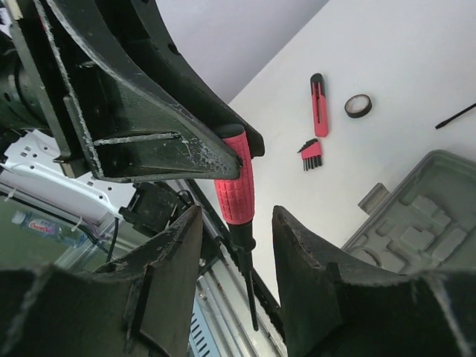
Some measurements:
Operator: How much does the wrist need to advance for the fingertips to be even with the screwdriver at 235,193 in centimetres? Return JSON.
Robot: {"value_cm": 1.0}
